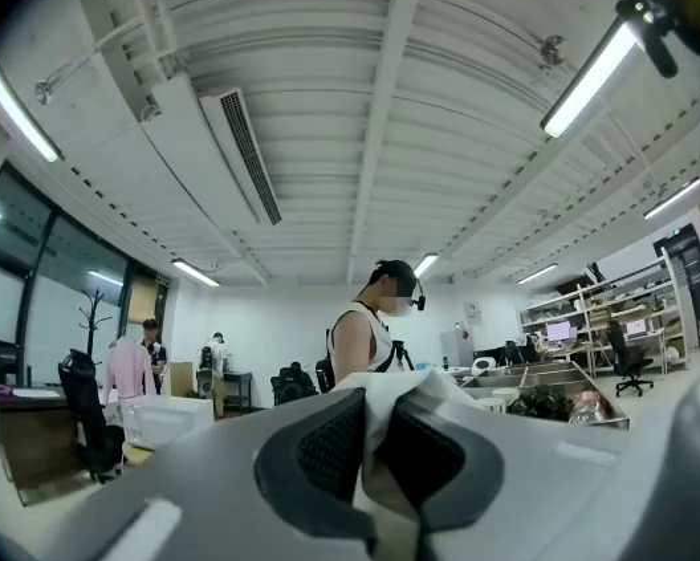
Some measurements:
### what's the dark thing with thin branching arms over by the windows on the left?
a coat rack

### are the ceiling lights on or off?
the ceiling lights are on.

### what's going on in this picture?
a gripper holds some pale cloth in a bright workshop-style office, with a person in a sleeveless top standing just beyond it and a couple of others further back.

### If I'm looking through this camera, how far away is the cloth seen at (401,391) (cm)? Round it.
Maybe 9 cm.

